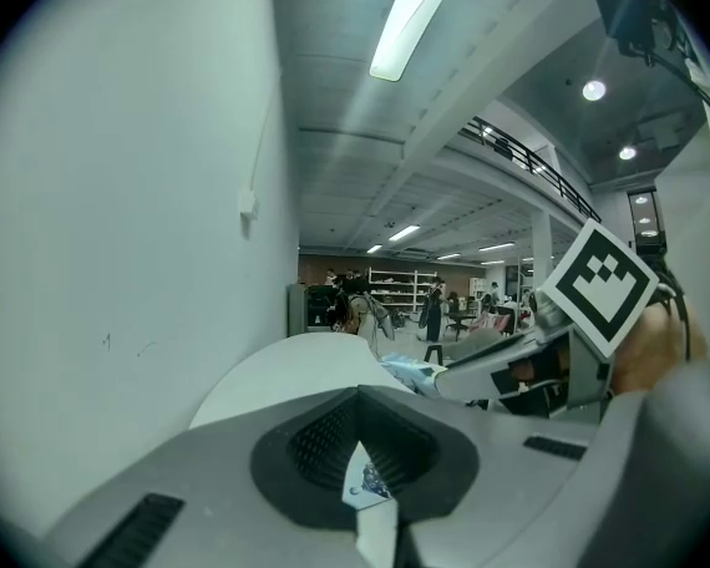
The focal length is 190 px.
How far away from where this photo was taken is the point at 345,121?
58.55 inches

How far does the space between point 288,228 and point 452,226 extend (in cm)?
385.4

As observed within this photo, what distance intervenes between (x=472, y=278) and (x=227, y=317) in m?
5.92

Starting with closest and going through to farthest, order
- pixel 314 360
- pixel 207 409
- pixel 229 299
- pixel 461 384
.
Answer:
pixel 461 384 → pixel 207 409 → pixel 229 299 → pixel 314 360

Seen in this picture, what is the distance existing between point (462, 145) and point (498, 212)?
181.6 centimetres

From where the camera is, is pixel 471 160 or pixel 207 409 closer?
pixel 207 409

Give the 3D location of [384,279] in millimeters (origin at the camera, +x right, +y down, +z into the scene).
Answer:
(797, -122, 5083)

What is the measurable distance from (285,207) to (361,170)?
144.1 centimetres

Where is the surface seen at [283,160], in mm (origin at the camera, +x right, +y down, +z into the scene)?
(-502, -882, 1159)

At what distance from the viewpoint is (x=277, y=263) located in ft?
4.12

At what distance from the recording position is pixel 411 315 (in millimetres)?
5000

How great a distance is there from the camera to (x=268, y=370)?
557 millimetres

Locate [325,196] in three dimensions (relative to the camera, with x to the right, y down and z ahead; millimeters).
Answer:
(-501, -1517, 3073)

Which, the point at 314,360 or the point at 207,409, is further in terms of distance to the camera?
the point at 314,360

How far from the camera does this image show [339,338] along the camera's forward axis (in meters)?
1.02

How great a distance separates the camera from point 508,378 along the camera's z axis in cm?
10.7

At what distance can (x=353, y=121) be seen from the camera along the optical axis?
4.894ft

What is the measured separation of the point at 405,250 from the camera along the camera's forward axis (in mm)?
5122

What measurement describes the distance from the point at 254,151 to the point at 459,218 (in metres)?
4.31

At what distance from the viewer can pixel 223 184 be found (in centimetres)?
45.6

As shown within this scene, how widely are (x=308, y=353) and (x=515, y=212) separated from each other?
4.44 metres

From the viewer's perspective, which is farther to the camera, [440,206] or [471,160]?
[440,206]

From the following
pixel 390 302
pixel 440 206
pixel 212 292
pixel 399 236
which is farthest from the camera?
pixel 390 302
